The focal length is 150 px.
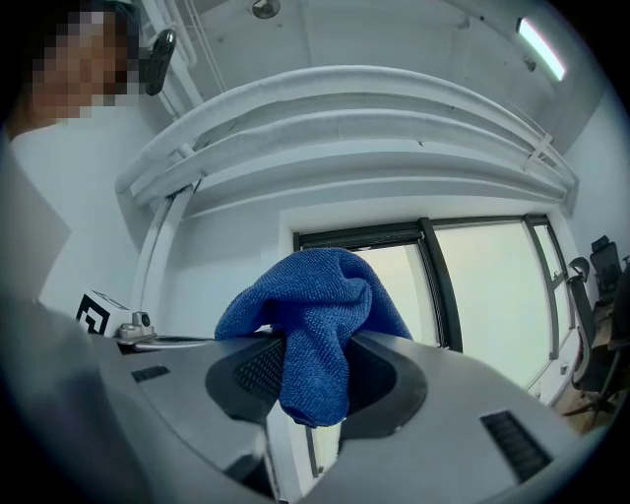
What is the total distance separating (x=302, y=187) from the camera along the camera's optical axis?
0.84 metres

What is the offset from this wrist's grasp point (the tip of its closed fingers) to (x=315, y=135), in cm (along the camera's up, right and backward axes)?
(57.9, 0.3, -46.6)

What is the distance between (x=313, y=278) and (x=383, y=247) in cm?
95.7

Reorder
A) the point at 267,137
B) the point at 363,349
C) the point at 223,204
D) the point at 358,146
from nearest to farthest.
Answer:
1. the point at 363,349
2. the point at 267,137
3. the point at 358,146
4. the point at 223,204

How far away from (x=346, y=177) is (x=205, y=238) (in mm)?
951

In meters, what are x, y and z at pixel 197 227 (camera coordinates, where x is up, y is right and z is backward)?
(0.164, -0.818, -0.859)

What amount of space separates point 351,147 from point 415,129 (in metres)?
0.35

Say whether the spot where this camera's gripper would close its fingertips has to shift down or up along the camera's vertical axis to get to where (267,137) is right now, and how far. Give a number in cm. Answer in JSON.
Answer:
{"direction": "up", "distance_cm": 57.8}

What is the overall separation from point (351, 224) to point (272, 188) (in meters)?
0.57

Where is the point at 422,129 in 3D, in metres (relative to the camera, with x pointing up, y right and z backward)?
(0.608, 0.528, -0.518)

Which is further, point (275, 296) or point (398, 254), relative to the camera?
point (398, 254)

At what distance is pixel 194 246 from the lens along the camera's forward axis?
80.7 centimetres

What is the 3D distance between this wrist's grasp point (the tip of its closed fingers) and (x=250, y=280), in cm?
64.4

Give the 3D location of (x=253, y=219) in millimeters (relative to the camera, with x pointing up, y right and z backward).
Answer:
(185, -356, -795)

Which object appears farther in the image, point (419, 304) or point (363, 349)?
point (419, 304)

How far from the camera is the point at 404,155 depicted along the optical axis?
2.328ft

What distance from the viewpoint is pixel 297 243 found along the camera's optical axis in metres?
0.99

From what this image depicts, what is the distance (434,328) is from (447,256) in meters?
0.52

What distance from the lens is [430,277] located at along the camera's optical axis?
808mm

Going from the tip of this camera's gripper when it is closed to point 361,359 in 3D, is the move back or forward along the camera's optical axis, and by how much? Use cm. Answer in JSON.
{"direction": "back", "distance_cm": 3.1}

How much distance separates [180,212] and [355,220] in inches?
43.82

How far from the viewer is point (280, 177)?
83.2 cm

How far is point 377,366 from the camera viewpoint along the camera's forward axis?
0.204ft

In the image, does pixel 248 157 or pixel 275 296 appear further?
pixel 248 157

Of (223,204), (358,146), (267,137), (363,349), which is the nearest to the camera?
(363,349)

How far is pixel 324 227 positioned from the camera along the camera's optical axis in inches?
38.78

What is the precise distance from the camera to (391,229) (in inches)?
38.31
